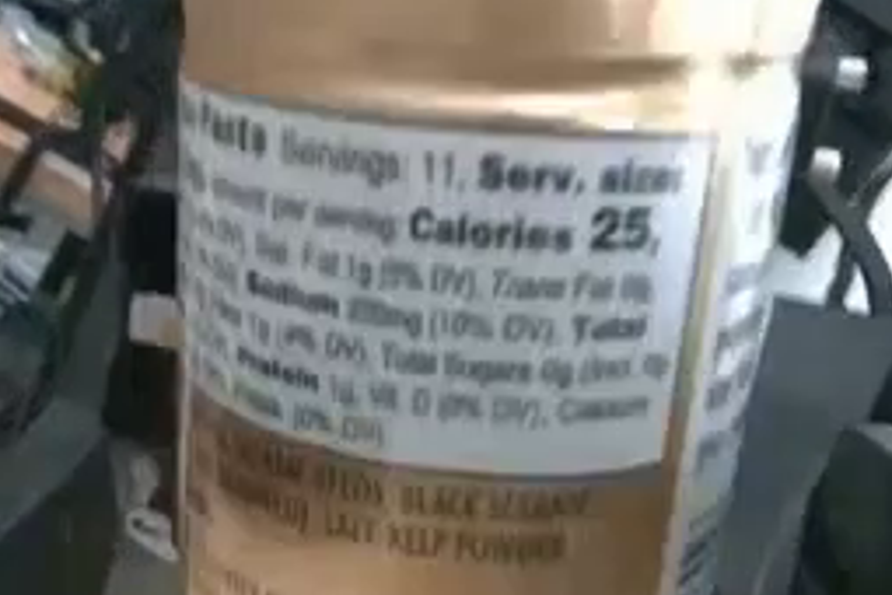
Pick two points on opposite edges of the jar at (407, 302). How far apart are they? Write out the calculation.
Real size: about 5.3 cm
Edge pixels: (180, 302), (771, 302)
Size in the image = 771 - 180 = 591 px
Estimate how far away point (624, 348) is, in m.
0.092
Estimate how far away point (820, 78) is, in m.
0.267
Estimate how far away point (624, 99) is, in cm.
8.5
